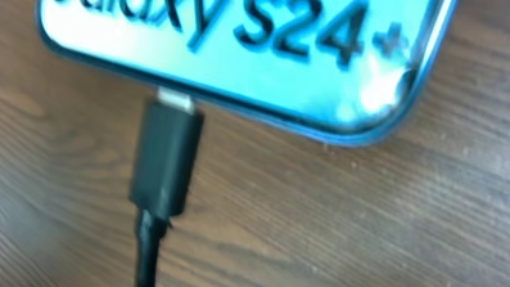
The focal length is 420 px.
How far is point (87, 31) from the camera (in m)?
0.075
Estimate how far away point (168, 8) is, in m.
0.068
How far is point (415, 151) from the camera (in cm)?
22.6
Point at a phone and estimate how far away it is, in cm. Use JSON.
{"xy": [287, 32], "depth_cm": 6.0}
